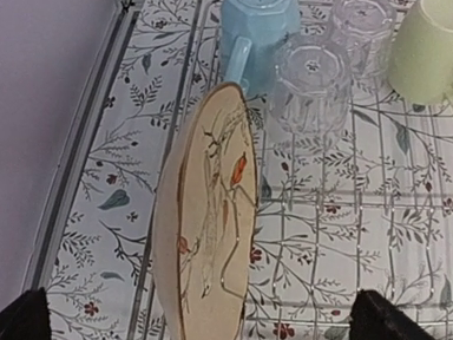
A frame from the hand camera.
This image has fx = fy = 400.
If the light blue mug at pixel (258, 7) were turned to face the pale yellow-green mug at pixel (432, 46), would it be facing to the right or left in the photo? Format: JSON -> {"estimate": "right"}
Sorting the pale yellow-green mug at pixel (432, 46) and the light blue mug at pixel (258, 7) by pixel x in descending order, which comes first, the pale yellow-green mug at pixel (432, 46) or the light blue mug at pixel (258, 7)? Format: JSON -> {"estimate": "the pale yellow-green mug"}
